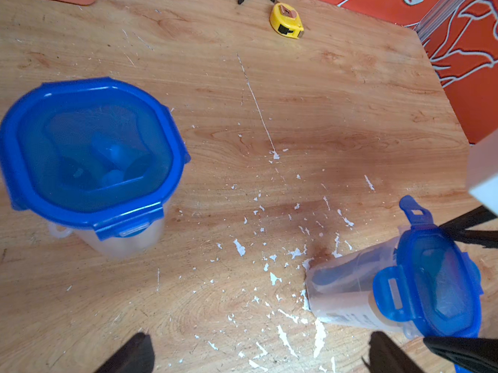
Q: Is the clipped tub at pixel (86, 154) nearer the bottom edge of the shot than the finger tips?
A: no
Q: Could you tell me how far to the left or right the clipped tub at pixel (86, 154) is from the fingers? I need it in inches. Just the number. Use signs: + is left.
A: +3.6
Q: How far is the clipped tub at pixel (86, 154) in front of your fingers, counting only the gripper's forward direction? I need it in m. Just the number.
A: 0.065
